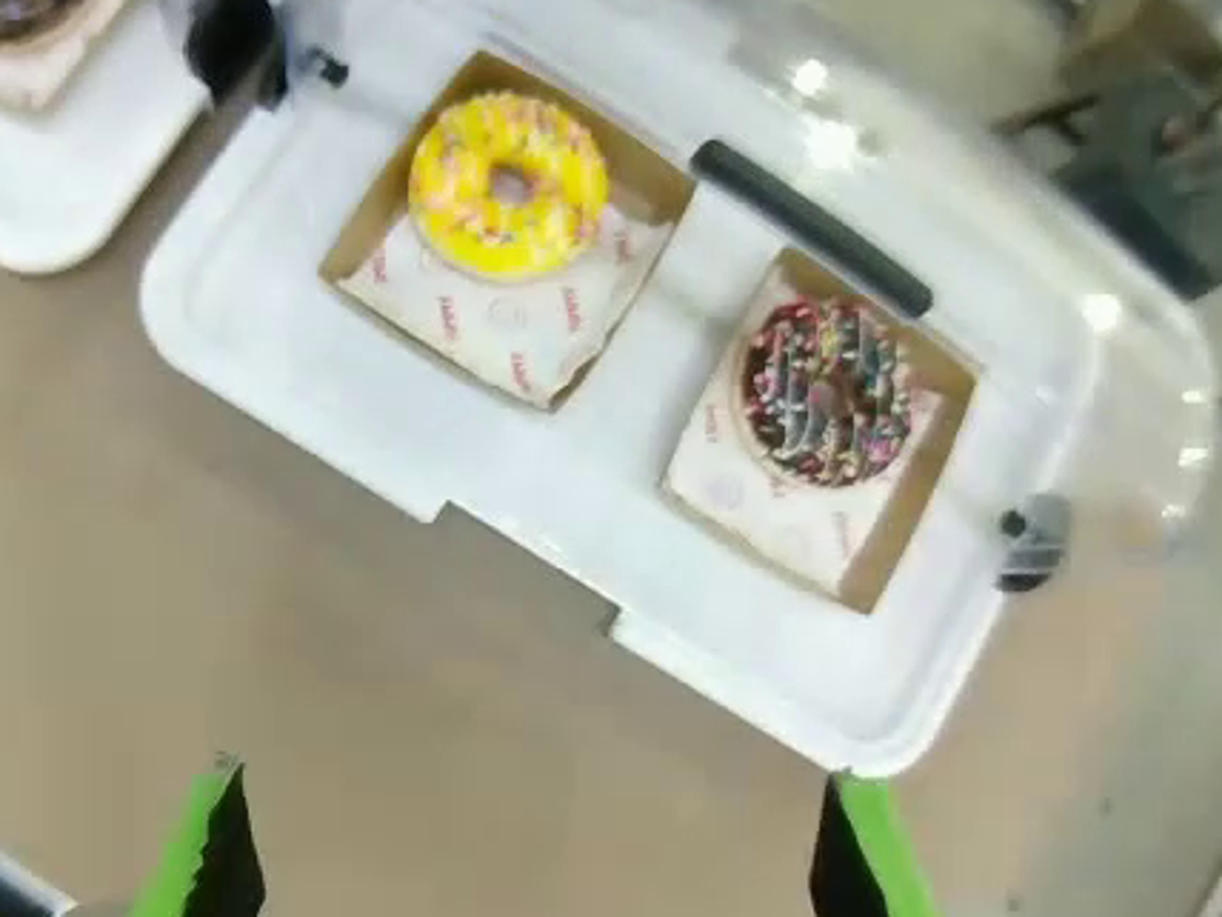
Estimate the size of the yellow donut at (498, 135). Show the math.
Actual size ≈ 9.1 cm
Opposite edges: (411, 163), (599, 210)
Size in pixels = √((599 − 411)² + (210 − 163)²) = 194 px
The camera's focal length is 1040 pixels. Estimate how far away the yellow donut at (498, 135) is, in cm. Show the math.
Depth = focal length × actual size ÷ size in pixels = 1040 × 9.1 ÷ 194 = 48.8 cm
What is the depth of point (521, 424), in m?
0.49
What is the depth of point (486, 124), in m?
0.47
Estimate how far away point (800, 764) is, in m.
0.51
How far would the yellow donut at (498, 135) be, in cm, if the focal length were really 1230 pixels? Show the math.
Depth = focal length × actual size ÷ size in pixels = 1230 × 9.1 ÷ 194 = 57.7 cm
